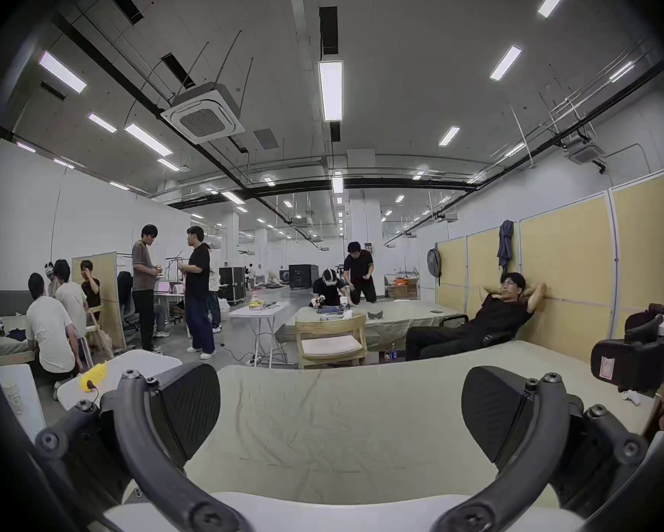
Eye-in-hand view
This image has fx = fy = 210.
[INFO] the surface at (248,374) or the surface at (469,154) farther away: surface at (469,154)
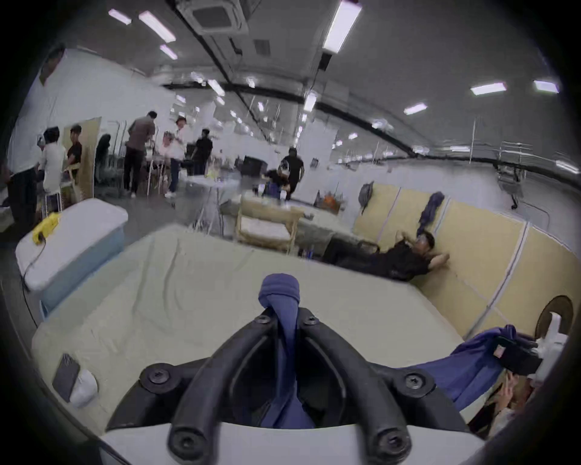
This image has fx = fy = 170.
[INFO] the surface at (374,284) or the surface at (311,148) farther away: surface at (311,148)
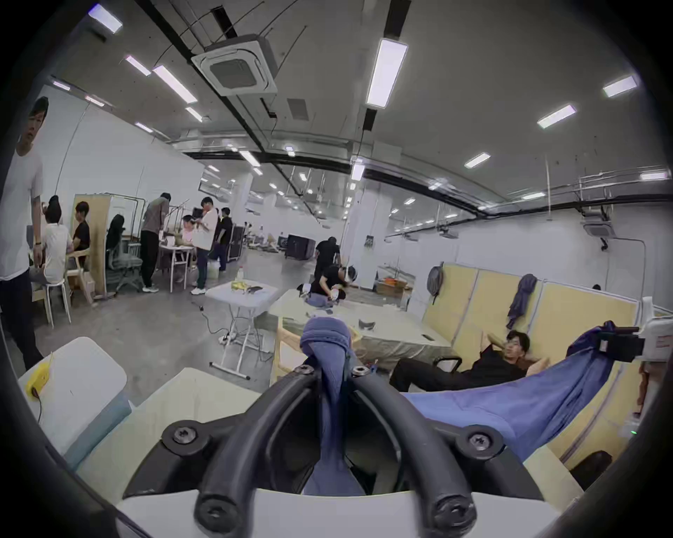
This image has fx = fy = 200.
[INFO] the surface at (493,284) or the surface at (487,223) farther away: surface at (487,223)
